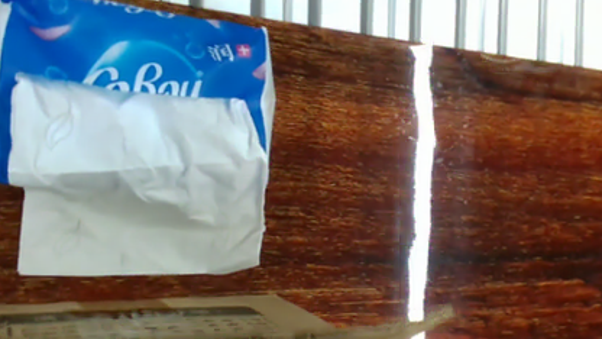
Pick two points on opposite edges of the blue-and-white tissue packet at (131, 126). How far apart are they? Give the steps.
Actual span ≈ 15.2 cm
Endpoints: (131, 6), (131, 274)
Apparent span = 274 - 6 = 268 px
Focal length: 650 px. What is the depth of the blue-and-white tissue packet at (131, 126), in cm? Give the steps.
Distance = focal length * actual span / apparent span = 650 * 15.2 / 268 = 36.9 cm
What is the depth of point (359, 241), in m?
0.457
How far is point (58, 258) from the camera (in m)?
0.371
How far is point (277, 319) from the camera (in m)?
0.355
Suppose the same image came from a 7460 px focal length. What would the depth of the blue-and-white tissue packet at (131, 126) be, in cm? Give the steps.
Distance = focal length * actual span / apparent span = 7460 * 15.2 / 268 = 423.1 cm
